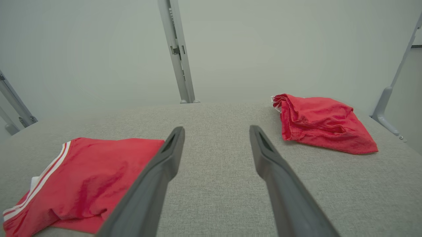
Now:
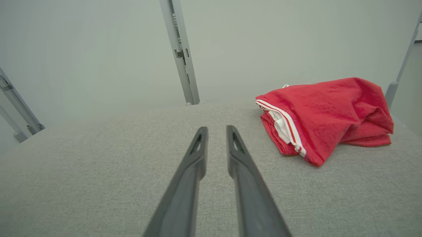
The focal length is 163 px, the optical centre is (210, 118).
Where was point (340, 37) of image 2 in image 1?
[337, 40]
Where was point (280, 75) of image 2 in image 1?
[276, 76]
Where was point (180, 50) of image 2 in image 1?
[176, 47]
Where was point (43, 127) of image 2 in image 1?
[35, 120]
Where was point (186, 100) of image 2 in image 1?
[181, 98]
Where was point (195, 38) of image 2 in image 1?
[191, 35]
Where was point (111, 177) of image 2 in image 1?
hidden
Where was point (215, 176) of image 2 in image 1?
[202, 180]
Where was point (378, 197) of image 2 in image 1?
[361, 207]
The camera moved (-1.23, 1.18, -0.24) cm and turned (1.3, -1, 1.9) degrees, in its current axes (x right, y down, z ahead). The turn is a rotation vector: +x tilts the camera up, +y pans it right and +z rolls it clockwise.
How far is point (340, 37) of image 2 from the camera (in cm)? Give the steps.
Match in image 1: (337, 40)
Lens distortion: small
Corrected for the turn = (337, 40) rotated by (-1.3, 1, -1.9) degrees = (338, 39)
Shift in x = 338 - 340 = -2 px, too small to triangulate
Estimated depth ≈ 64.3 cm
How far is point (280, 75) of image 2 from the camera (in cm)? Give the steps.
Match in image 1: (276, 76)
Lens distortion: small
Corrected for the turn = (276, 76) rotated by (-1.3, 1, -1.9) degrees = (278, 77)
Shift in x = 278 - 280 = -2 px, too small to triangulate
Estimated depth ≈ 73.6 cm
